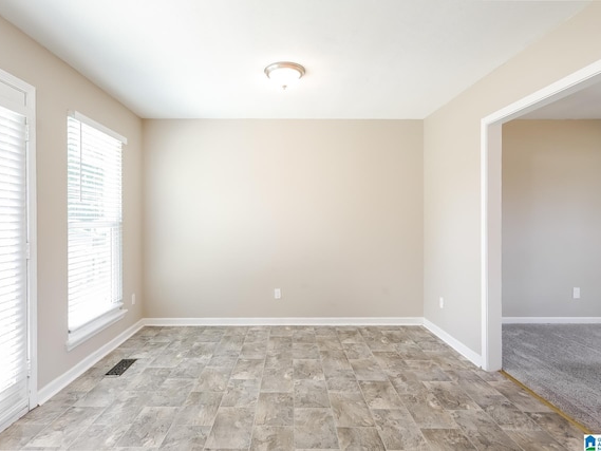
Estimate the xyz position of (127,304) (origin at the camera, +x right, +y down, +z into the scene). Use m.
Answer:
(-2.06, 0.94, 3.52)

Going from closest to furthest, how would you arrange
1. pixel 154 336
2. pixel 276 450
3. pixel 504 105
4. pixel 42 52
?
pixel 276 450 → pixel 42 52 → pixel 504 105 → pixel 154 336

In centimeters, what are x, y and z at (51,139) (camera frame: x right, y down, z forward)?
(-193, -66, 226)

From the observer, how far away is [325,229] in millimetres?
4005

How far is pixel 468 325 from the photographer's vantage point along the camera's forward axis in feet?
10.1

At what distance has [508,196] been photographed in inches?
164

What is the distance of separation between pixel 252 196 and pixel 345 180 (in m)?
1.24

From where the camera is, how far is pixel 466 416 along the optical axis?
212cm

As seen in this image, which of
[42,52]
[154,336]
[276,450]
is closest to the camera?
[276,450]

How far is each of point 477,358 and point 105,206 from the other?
3944 mm

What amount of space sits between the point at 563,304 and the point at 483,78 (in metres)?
3.22

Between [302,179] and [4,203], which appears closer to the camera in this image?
[4,203]

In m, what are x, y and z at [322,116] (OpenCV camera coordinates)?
(0.27, -1.38, 3.87)

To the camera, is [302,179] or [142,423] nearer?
[142,423]

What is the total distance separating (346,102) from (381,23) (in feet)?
4.57

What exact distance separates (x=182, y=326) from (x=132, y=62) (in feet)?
9.79

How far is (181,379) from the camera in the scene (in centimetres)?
254

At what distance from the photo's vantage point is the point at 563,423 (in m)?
2.05

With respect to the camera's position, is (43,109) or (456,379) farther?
(456,379)

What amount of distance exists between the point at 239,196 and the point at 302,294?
1523 millimetres

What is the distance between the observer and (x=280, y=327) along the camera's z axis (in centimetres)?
386

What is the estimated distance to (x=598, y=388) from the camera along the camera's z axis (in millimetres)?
2511

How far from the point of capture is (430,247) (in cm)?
391
